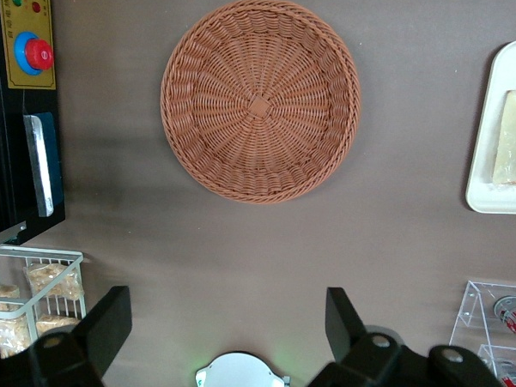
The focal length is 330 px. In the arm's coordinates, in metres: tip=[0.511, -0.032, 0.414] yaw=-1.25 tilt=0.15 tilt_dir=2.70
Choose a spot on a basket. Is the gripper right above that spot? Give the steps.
Basket: pixel (259, 99)
Where the gripper would land: (272, 151)
Error right in the picture ≈ -0.020 m
Error up in the picture ≈ 0.083 m
Picture right, in the arm's axes = (cos(yaw), sin(yaw)) = (cos(-1.25), sin(-1.25)) = (0.315, -0.949)
Picture up, in the arm's axes = (-sin(yaw), cos(yaw)) = (0.949, 0.315)
Move = error right × picture right + error up × picture up = -0.020 × (0.315, -0.949) + 0.083 × (0.949, 0.315) = (0.072, 0.045) m
New position = tip + move = (0.511, -0.032) + (0.072, 0.045) = (0.583, 0.013) m
Length of the move = √(0.072² + 0.045²) = 0.085 m
Lined up (within 0.02 m)? 0.085 ≥ 0.02, so no
